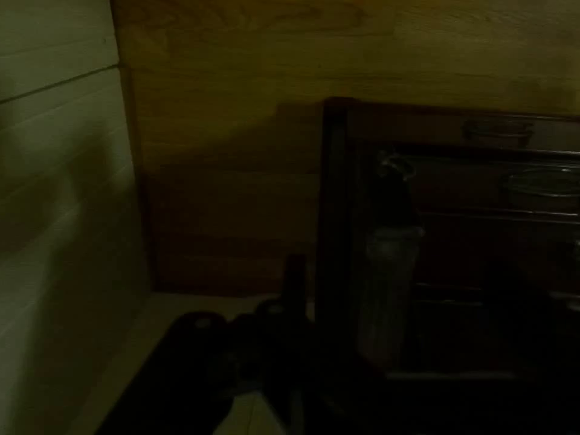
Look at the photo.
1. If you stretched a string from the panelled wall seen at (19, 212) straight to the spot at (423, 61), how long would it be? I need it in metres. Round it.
0.73 metres
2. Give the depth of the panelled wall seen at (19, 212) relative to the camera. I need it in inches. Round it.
26 inches
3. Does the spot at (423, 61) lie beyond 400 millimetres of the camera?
yes
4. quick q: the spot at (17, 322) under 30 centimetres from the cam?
no
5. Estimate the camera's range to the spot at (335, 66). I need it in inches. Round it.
35 inches
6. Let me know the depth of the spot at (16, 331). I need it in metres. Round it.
0.65 metres
